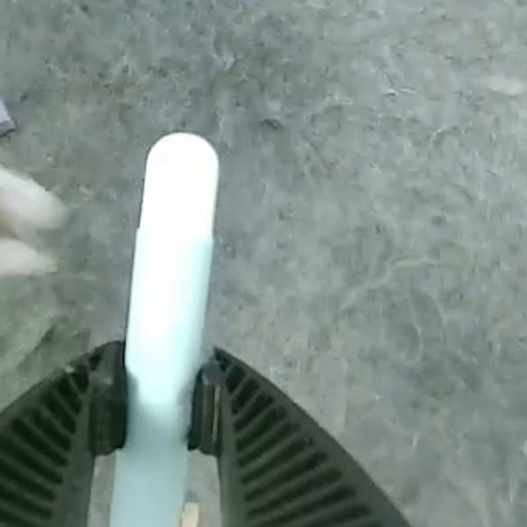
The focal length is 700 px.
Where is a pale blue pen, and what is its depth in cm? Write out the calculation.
Location: (167, 255)
Opposite edges: (127, 377), (194, 383)
Size in the image = √((194 − 127)² + (383 − 377)²) = 67 px
Real size ≈ 1.2 cm
Depth = focal length × real size / size in the image = 700 × 1.2 / 67 = 12.5 cm
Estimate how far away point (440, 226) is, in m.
0.290
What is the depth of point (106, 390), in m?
0.120
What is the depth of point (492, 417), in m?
0.281
